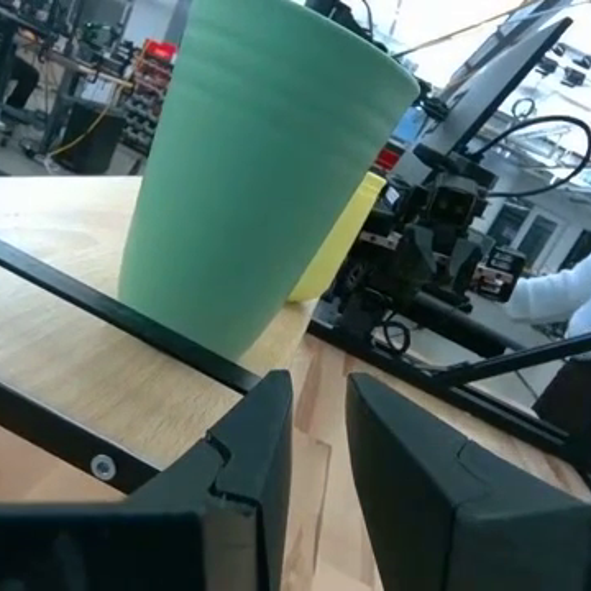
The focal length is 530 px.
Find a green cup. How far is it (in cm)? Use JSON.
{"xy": [253, 181], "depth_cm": 17.8}
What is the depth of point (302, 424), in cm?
53.9
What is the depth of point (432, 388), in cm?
84.6
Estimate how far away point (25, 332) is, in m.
0.175
